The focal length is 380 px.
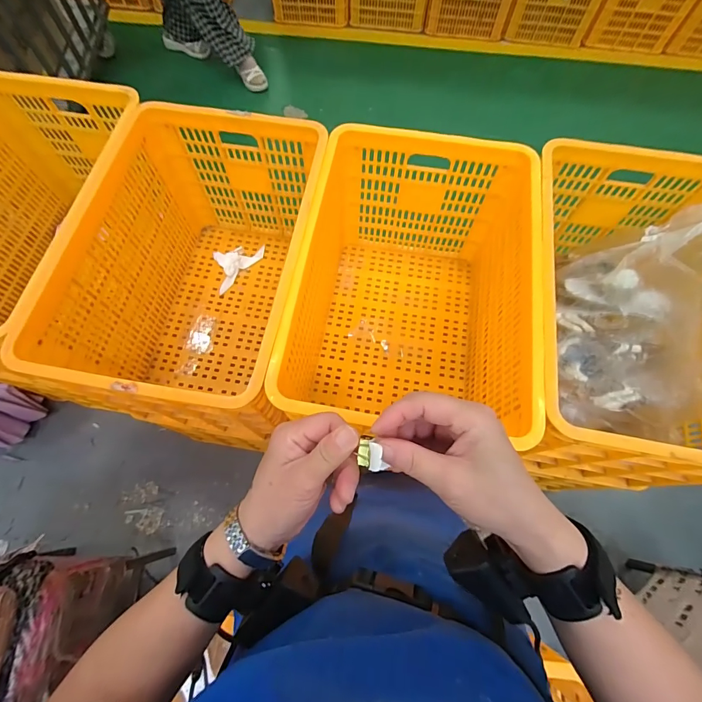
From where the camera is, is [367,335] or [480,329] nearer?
[480,329]

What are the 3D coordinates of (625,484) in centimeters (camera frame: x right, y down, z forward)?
(62.6, 30.4, 86.4)

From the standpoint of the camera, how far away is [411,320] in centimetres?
101.3

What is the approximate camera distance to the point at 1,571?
60.2cm

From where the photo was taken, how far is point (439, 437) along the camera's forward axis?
26.6cm

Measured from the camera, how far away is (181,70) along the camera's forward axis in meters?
2.077

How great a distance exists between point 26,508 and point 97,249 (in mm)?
967

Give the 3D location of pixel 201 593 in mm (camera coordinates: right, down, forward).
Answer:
(-104, 168, 260)

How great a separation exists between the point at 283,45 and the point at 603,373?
251.9 cm

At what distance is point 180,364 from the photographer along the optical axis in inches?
38.34

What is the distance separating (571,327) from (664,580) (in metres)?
0.743

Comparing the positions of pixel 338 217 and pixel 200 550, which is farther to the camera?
pixel 338 217

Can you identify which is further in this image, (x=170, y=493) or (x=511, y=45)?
(x=511, y=45)

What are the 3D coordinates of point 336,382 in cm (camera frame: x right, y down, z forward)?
(-3.8, 8.0, 95.3)

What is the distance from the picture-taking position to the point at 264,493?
0.257m

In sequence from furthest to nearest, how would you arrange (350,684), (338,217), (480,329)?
(338,217), (480,329), (350,684)

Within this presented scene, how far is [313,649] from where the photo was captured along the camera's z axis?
8.56 inches

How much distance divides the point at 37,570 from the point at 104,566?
0.636 feet

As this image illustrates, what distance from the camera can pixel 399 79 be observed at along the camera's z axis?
1.938 m

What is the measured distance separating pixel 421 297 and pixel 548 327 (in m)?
0.466

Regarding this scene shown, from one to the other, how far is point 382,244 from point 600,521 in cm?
114.4

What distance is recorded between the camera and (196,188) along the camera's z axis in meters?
1.019

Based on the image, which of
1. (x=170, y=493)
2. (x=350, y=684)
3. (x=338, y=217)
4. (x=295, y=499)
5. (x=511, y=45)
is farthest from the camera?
(x=511, y=45)
